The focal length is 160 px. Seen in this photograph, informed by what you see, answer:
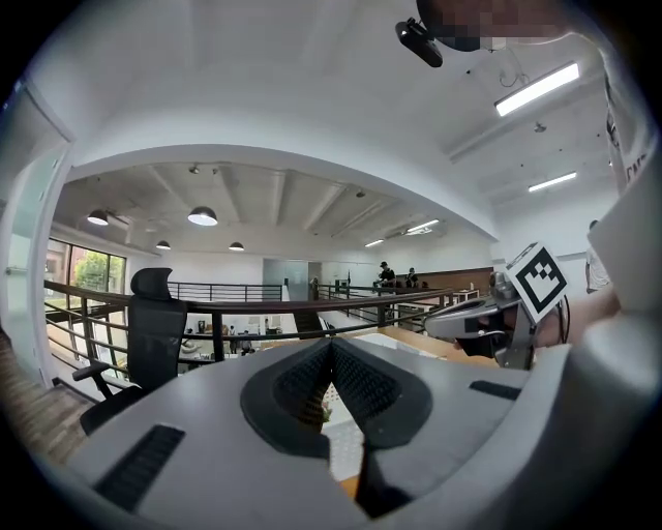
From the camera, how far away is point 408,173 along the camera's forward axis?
5.429 feet

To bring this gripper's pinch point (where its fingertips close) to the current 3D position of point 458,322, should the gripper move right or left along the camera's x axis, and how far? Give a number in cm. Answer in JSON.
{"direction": "right", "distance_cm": 15.7}

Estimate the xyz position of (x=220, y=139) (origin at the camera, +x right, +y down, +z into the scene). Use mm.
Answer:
(-864, -986, 891)

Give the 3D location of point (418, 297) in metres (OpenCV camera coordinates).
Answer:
(0.907, 0.353, 1.454)

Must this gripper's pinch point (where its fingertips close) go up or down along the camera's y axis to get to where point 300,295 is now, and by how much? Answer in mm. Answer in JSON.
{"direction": "down", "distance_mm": 1427}

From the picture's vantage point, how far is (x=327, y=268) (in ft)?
21.998

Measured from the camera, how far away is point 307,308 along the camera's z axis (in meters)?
1.059

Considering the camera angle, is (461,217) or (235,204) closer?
(461,217)

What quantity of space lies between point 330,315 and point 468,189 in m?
5.445

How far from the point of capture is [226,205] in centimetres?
441.2

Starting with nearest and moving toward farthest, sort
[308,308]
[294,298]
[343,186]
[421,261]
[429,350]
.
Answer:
1. [429,350]
2. [308,308]
3. [343,186]
4. [421,261]
5. [294,298]

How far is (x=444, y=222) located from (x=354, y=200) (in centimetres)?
337.1

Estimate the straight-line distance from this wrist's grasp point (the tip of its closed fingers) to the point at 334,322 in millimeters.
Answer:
5335

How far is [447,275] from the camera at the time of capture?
4691 millimetres

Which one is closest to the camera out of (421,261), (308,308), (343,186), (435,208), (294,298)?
(308,308)

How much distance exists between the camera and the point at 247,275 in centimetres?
608.9

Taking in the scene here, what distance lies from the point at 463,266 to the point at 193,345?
1024.6cm

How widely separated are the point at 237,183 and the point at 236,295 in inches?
171.42

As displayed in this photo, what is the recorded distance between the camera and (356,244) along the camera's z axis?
741.4 cm

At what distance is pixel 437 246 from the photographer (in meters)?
5.086

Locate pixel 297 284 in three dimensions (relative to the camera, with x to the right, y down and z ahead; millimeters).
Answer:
(-1475, 956, 6984)

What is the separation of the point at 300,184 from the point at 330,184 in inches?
33.03

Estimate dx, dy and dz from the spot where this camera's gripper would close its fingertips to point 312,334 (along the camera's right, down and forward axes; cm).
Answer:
(-13.3, 47.9, 98.3)

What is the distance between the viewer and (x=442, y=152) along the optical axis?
2270 millimetres

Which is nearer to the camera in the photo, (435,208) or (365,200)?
(435,208)

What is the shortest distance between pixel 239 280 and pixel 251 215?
2.667 m

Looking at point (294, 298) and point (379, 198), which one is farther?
point (294, 298)
